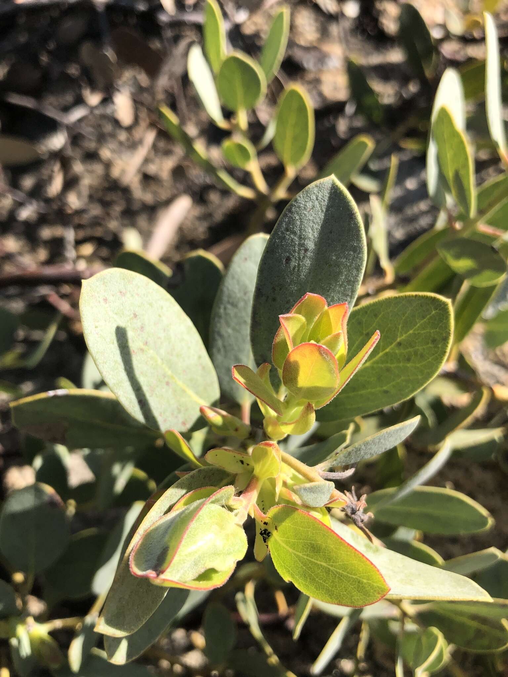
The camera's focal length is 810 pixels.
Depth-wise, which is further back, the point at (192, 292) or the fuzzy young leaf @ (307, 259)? The point at (192, 292)
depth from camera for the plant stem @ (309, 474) Approx. 0.141 meters
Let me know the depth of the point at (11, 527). Approx. 0.183 meters
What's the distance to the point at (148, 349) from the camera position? Approx. 0.149 meters
